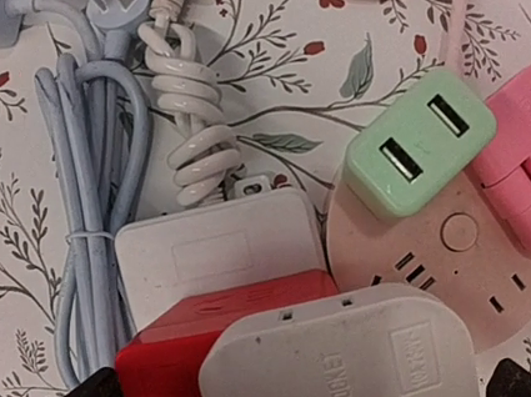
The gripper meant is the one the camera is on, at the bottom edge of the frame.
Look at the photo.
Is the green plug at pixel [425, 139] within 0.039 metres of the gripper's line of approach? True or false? false
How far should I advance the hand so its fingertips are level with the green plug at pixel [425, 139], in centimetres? roughly 3.8 centimetres
